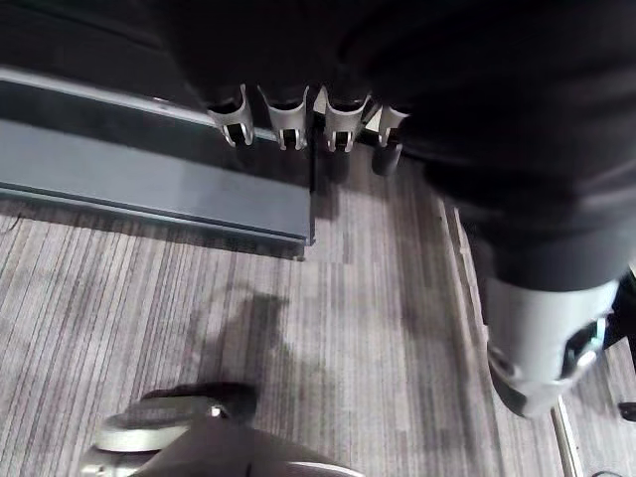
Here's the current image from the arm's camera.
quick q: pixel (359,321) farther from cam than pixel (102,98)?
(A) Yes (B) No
A
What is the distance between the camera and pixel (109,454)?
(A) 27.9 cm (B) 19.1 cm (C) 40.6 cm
B
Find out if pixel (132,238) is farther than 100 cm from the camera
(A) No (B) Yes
A
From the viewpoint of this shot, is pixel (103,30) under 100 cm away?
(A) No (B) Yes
B
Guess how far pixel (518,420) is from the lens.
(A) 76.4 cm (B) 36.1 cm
A
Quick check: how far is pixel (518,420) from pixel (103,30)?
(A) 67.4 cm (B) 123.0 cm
B
